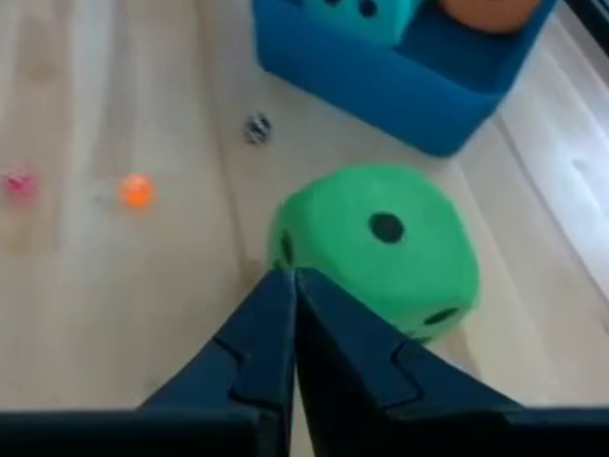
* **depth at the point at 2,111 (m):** 0.353
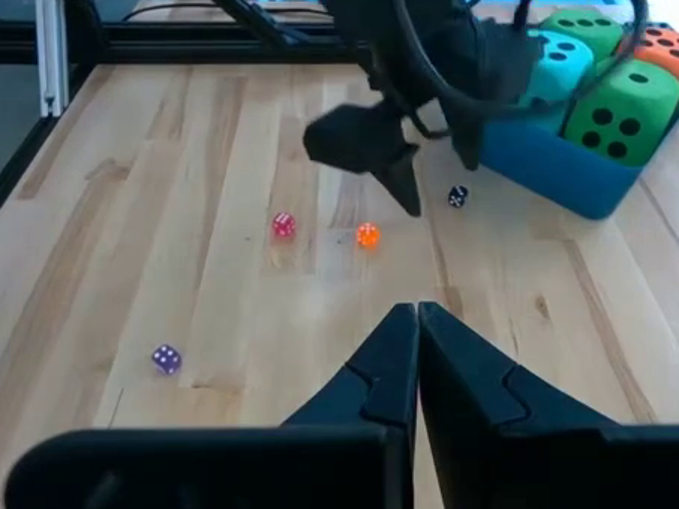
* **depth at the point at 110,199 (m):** 0.446
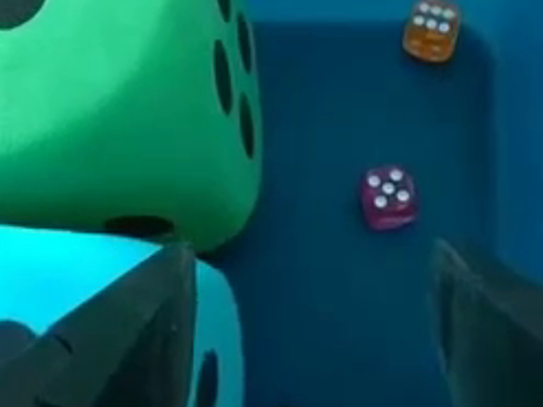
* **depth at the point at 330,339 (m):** 0.194
